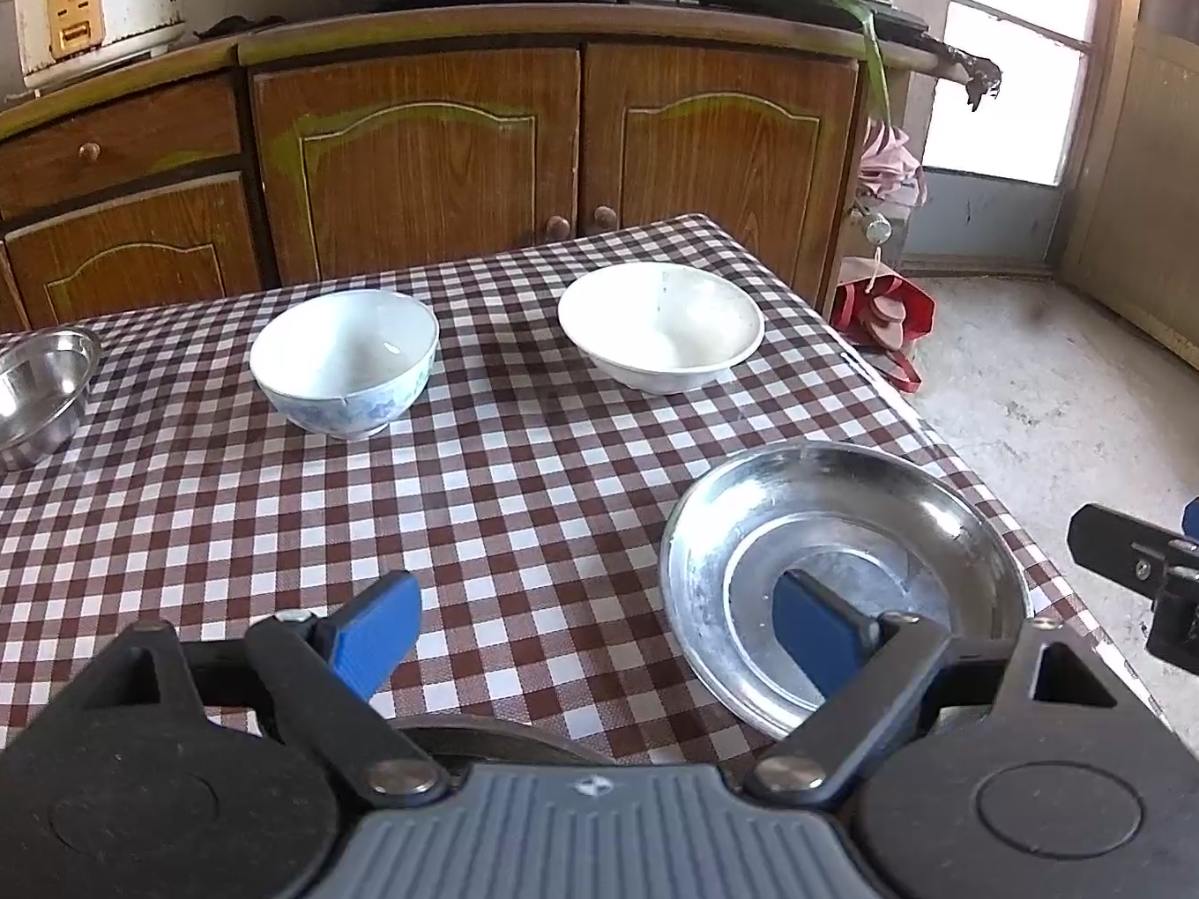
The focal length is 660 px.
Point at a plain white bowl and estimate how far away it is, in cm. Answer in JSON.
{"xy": [659, 322], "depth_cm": 52.6}
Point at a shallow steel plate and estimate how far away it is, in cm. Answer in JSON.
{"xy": [867, 524], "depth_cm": 37.2}
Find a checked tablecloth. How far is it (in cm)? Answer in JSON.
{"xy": [513, 498], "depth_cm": 39.1}
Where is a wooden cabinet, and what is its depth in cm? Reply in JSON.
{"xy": [425, 154], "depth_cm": 67.0}
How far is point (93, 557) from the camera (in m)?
0.322
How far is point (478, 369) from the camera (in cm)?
48.7
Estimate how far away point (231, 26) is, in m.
0.798
